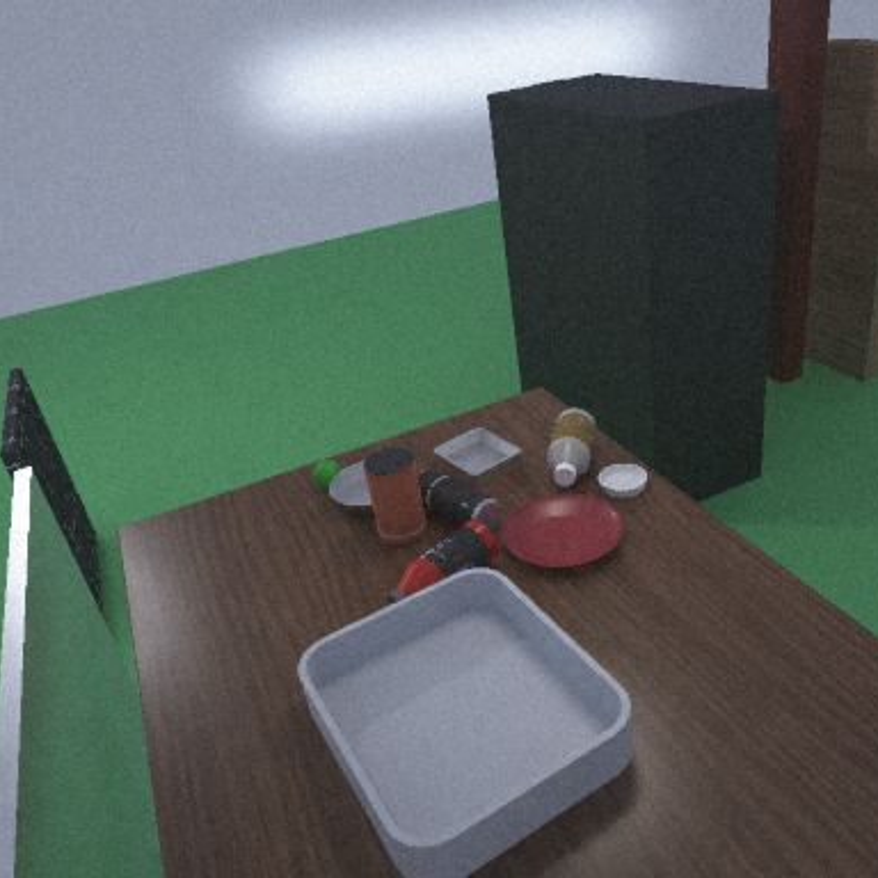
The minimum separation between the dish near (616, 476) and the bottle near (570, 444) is 1.9 cm.
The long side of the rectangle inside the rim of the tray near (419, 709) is 27.5 cm.
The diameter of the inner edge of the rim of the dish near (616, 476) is 6.4 cm.
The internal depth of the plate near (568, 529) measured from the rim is 1.5 cm.
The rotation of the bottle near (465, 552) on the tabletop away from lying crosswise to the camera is 44°.
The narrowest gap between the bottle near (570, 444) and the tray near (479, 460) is 4.5 cm.
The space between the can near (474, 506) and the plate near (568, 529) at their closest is 1.2 cm.
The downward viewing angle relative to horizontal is 29°.
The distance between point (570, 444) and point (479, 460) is 16.7 cm.
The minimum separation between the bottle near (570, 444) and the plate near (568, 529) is 1.9 cm.
